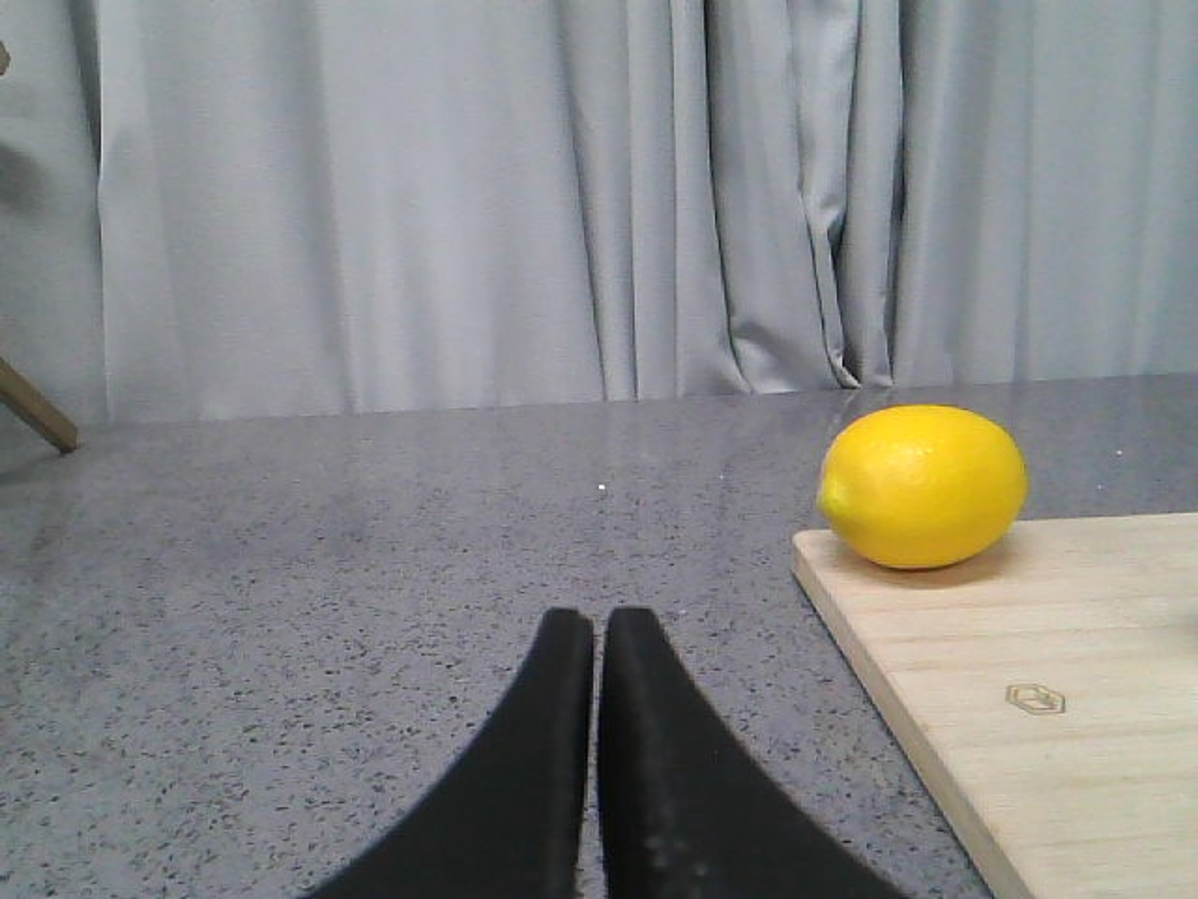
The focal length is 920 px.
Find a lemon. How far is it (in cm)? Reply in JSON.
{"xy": [925, 486], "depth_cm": 34.1}
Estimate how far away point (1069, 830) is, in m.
0.229
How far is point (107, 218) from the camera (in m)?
0.663
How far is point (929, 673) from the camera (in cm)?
29.9
